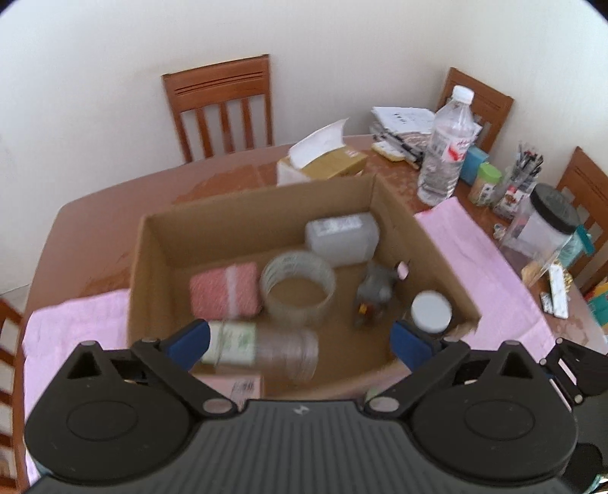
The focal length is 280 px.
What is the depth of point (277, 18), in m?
0.75
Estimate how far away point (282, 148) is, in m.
0.59
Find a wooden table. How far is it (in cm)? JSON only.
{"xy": [114, 205], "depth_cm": 47.6}
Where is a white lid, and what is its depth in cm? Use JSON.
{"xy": [431, 312], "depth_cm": 22.9}
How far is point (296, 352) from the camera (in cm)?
25.1
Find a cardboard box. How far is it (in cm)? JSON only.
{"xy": [152, 243], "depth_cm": 29.7}
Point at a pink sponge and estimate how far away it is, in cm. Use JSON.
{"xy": [225, 291], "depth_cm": 30.9}
